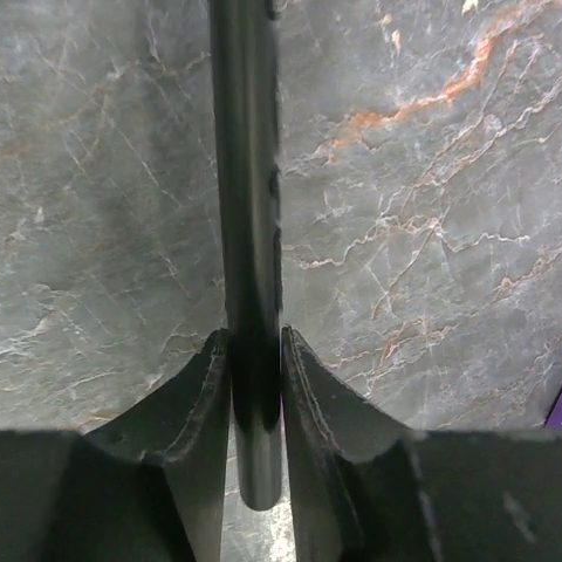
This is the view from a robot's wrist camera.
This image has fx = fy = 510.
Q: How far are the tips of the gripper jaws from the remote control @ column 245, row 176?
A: From the end effector fingertips to the remote control @ column 245, row 176 it is 5.2 cm.
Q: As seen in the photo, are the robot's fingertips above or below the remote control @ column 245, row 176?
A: In the photo, the robot's fingertips are below the remote control @ column 245, row 176.
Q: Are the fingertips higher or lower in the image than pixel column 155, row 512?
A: The fingertips are higher in the image.
